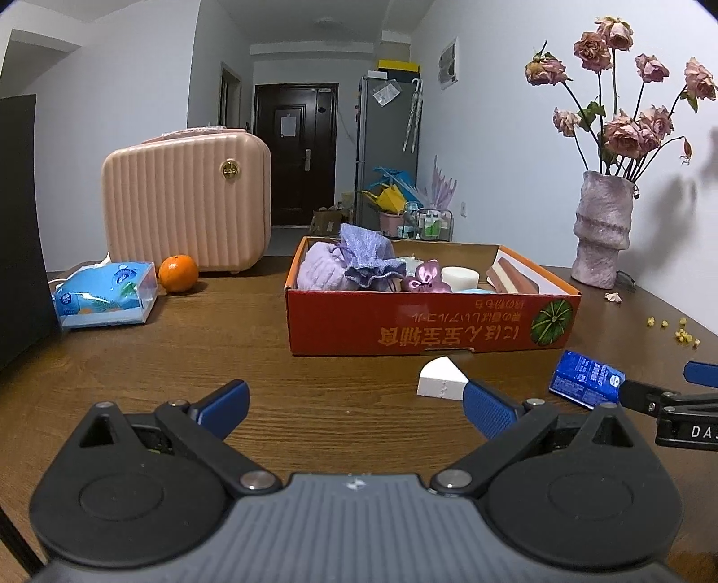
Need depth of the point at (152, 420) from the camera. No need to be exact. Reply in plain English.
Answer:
The point at (152, 420) sits 8cm from the camera.
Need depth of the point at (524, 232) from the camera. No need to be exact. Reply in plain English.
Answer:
The point at (524, 232) sits 127cm from the camera.
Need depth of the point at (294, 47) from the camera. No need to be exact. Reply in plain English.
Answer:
The point at (294, 47) sits 351cm from the camera.
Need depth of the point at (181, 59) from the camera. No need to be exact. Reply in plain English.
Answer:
The point at (181, 59) sits 193cm from the camera.
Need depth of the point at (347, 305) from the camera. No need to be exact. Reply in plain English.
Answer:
The point at (347, 305) sits 30cm from the camera.
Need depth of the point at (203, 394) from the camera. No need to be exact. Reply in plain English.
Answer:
The point at (203, 394) sits 26cm from the camera.
